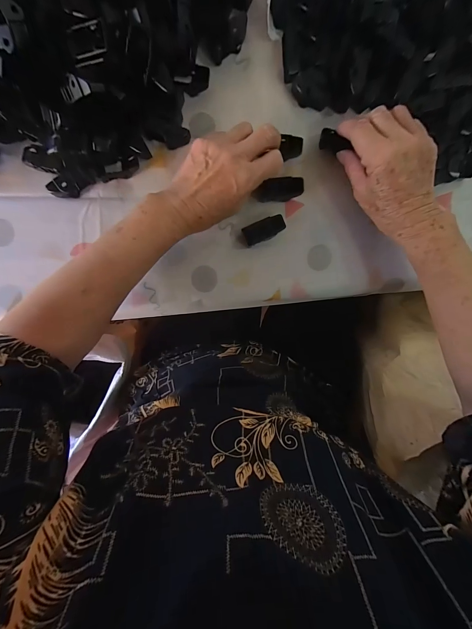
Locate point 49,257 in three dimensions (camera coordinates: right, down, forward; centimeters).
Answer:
(-22.4, -6.9, 32.1)

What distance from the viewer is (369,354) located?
431mm

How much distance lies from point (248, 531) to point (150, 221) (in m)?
0.269

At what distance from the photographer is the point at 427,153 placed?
264 mm

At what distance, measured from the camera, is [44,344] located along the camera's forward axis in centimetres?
23.3

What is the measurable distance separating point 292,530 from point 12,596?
160mm

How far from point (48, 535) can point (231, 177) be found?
0.305 m

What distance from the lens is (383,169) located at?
26.0 cm

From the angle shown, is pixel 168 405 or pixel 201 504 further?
pixel 168 405

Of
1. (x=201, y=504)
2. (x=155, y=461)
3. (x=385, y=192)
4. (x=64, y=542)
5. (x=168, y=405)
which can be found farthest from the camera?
(x=168, y=405)

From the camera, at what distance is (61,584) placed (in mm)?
146

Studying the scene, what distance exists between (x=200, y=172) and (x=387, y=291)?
0.897 ft

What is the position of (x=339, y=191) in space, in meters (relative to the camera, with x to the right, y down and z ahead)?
(0.124, -0.147, 0.321)

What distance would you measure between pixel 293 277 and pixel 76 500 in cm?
29.5

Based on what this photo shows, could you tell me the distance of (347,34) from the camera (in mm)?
278

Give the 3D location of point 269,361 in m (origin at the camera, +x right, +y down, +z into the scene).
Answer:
(0.051, 0.071, 0.400)

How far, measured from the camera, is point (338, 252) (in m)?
0.333

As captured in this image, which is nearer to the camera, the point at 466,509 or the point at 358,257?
the point at 466,509

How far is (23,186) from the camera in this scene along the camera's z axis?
1.026ft

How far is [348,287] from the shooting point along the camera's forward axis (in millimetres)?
348

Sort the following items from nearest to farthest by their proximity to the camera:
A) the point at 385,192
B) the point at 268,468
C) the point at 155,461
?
1. the point at 155,461
2. the point at 268,468
3. the point at 385,192

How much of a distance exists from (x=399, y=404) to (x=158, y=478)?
0.313 metres

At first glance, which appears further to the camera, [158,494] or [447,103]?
[447,103]
